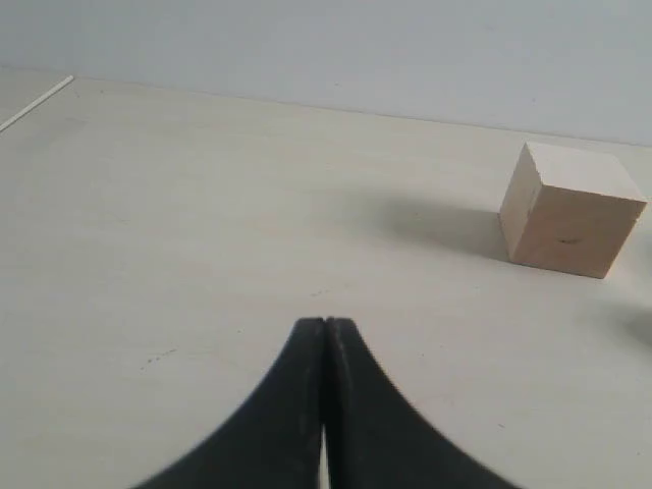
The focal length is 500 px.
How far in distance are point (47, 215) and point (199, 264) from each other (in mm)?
147

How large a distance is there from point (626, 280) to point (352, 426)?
42.8 cm

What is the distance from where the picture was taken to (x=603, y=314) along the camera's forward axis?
385 millimetres

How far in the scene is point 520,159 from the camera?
45.4 cm

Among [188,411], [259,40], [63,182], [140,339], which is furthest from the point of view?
[259,40]

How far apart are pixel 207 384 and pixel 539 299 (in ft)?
0.842

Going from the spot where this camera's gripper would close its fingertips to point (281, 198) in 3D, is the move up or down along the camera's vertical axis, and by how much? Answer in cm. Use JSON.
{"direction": "up", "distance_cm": 5.5}

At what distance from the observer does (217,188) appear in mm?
485

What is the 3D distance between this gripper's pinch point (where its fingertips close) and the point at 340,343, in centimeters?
2.1

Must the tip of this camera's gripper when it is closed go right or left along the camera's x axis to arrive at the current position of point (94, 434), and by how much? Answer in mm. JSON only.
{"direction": "left", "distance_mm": 126}

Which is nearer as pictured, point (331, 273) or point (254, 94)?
point (331, 273)

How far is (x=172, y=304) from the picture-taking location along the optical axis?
0.357m

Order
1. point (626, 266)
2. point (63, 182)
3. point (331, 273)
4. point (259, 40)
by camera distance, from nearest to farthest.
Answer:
point (331, 273), point (626, 266), point (63, 182), point (259, 40)

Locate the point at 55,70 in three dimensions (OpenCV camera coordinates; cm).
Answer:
(-35.8, -20.1, 67.4)

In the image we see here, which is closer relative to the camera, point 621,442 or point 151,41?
point 621,442

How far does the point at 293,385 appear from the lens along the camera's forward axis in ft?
0.278

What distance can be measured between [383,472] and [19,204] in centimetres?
46.7

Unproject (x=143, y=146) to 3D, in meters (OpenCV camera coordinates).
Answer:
(-0.195, -0.081, 0.541)

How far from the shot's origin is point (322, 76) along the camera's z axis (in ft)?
2.134

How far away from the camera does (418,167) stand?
1.821ft

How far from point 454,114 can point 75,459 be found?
572mm

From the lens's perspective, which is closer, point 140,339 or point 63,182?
point 140,339

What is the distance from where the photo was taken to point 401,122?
65.4 cm

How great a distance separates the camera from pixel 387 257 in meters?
0.419

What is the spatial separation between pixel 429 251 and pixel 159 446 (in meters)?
0.258

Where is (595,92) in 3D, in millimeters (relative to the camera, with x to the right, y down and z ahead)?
(342, -164, 639)

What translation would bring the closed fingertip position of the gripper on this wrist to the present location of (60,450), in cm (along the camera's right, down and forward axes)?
(-14.0, 8.8, 14.6)
